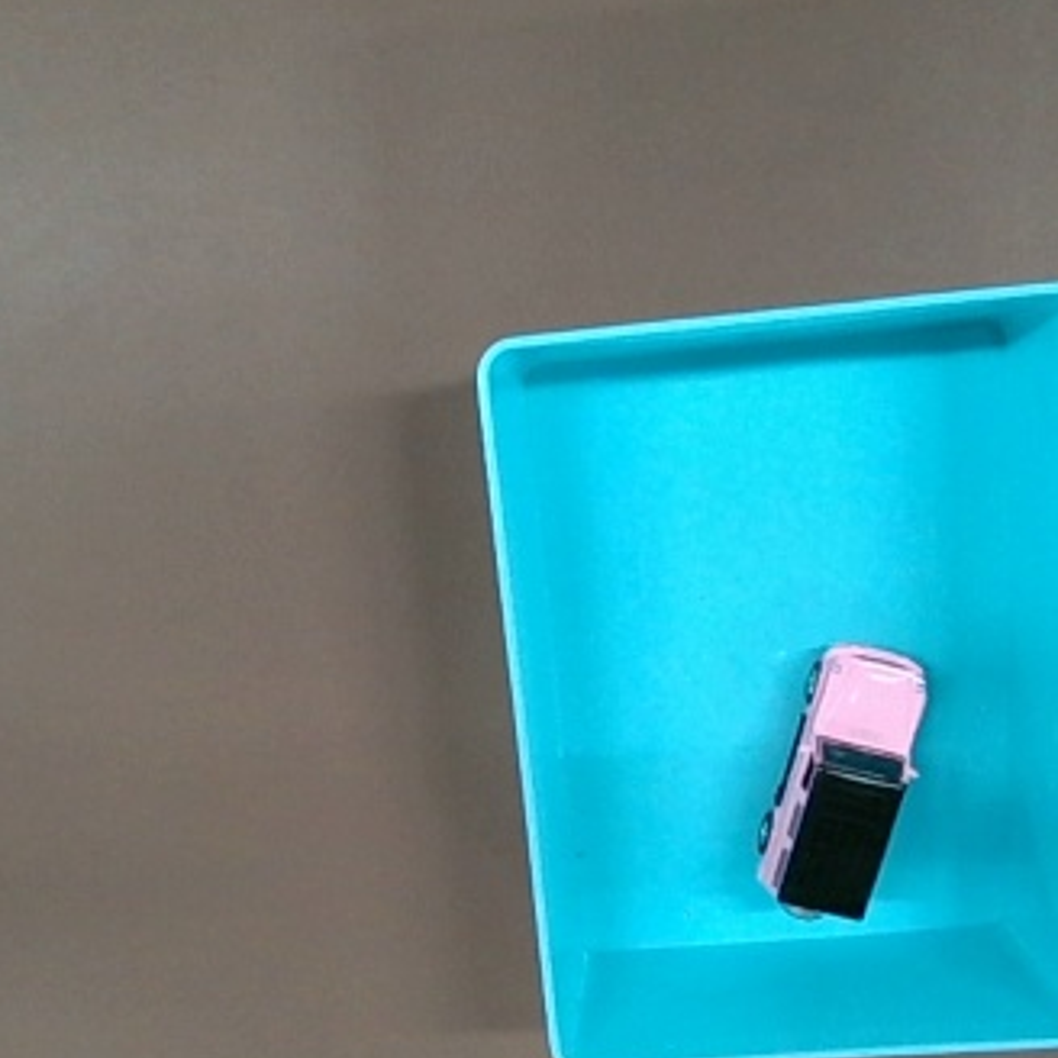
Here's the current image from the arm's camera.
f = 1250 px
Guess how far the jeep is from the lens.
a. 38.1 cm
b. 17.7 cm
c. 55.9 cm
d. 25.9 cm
c.
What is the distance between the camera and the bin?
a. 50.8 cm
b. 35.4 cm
a.
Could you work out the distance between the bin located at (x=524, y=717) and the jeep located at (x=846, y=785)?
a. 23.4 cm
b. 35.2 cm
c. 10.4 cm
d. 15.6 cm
d.
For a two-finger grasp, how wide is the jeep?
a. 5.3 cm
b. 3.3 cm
a.
